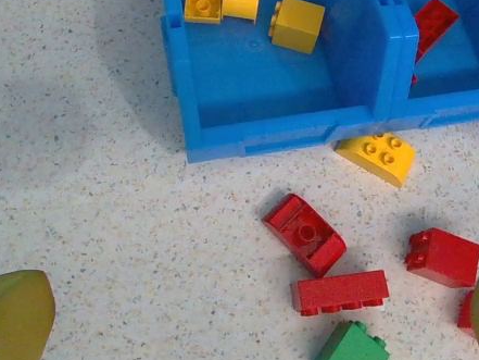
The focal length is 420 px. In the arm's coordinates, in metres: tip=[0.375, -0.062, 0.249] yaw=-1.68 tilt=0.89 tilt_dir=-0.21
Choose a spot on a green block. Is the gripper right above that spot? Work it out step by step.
Green block: pixel (350, 358)
Going straight down, the gripper lands at: (222, 315)
Gap right in the picture: about 0.084 m
Gap up in the picture: about -0.027 m
Picture right, in the arm's axes = (cos(yaw), sin(yaw)) = (cos(-1.68), sin(-1.68)) = (-0.109, -0.994)
Picture up, in the arm's axes = (-sin(yaw), cos(yaw)) = (0.994, -0.109)
Move = gap right * picture right + gap up * picture up = 0.084 * (-0.109, -0.994) + (-0.027) * (0.994, -0.109) = (-0.036, -0.081) m
Goal = tip + move = (0.375, -0.062) + (-0.036, -0.081) = (0.339, -0.143) m
Length of the move = sqrt((-0.036)^2 + (-0.081)^2) = 0.089 m
Lined up (within 0.02 m)? 0.089 >= 0.02, so no
